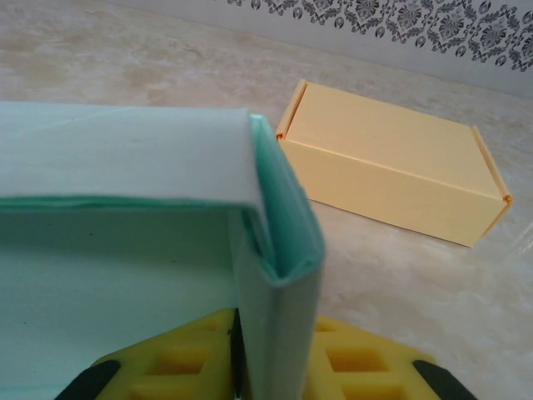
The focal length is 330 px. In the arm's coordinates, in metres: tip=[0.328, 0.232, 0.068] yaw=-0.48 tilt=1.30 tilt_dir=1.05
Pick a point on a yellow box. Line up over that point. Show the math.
Yellow box: pixel (396, 166)
Spot straight below the gripper: (245, 399)
Error right in the image ~ 0.084 m
Error up in the image ~ 0.120 m
Image right, in the arm's axes = (cos(yaw), sin(yaw)) = (cos(-0.48), sin(-0.48)) = (0.887, -0.462)
Image up, in the arm's axes = (-sin(yaw), cos(yaw)) = (0.462, 0.887)
Move = error right * image right + error up * image up = 0.084 * (0.887, -0.462) + 0.120 * (0.462, 0.887) = (0.130, 0.068) m
Target = tip + move = (0.328, 0.232) + (0.130, 0.068) = (0.458, 0.300) m
Distance to move = sqrt(0.130**2 + 0.068**2) = 0.147 m
Lined up to begin with (within 0.02 m)? 0.147 >= 0.02, so no
